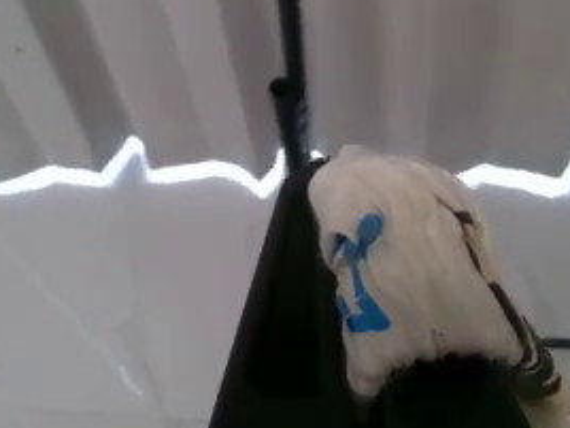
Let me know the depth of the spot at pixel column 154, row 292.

139.8 centimeters.

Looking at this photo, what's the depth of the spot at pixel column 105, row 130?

150.3 centimeters.

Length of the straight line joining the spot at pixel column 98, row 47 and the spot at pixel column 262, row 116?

34.3 centimeters.

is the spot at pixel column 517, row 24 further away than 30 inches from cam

Yes.

